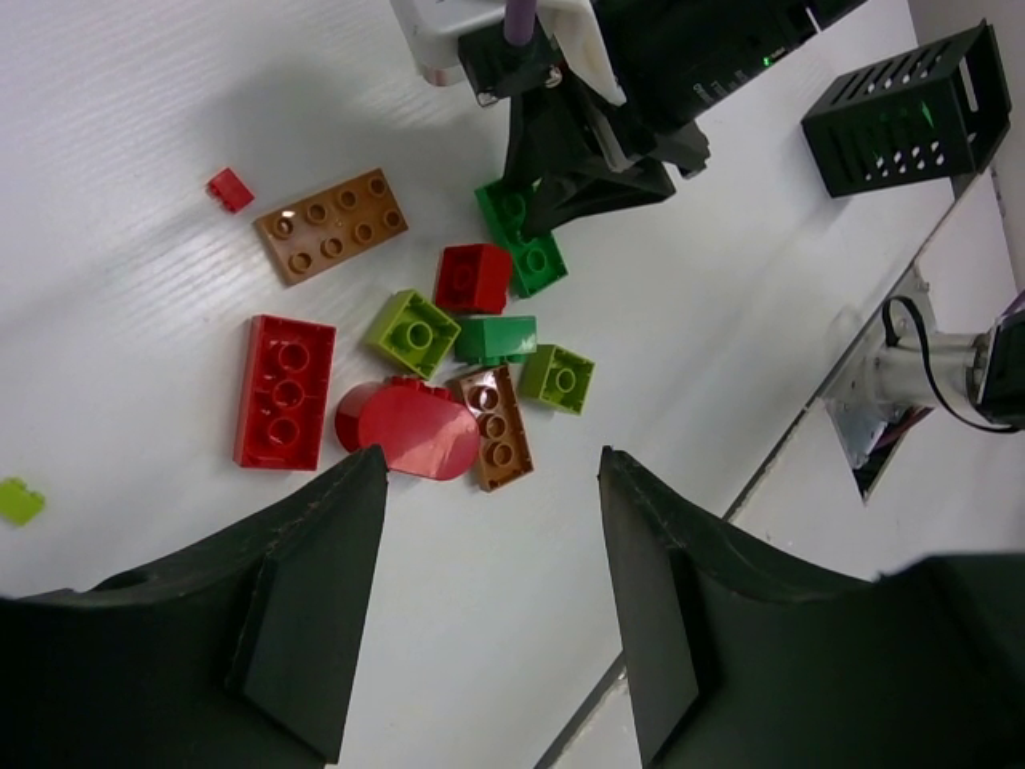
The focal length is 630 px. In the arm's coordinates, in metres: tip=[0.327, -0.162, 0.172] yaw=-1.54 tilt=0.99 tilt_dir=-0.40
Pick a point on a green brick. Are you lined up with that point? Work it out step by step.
Green brick: pixel (410, 332)
Going straight down, the gripper lands at: (321, 426)
Offset right in the image ~ 0.046 m
Offset up in the image ~ 0.044 m
Image right, in the arm's axes = (cos(yaw), sin(yaw)) = (cos(-1.54), sin(-1.54)) = (0.031, -1.000)
Image up, in the arm's axes = (-sin(yaw), cos(yaw)) = (1.000, 0.031)
Move = offset right * image right + offset up * image up = 0.046 * (0.031, -1.000) + 0.044 * (1.000, 0.031) = (0.045, -0.045) m
Target = tip + move = (0.327, -0.162) + (0.045, -0.045) = (0.372, -0.207) m
Length of the move = sqrt(0.045**2 + (-0.045)**2) = 0.064 m
Lined up (within 0.02 m)? 0.064 >= 0.02, so no
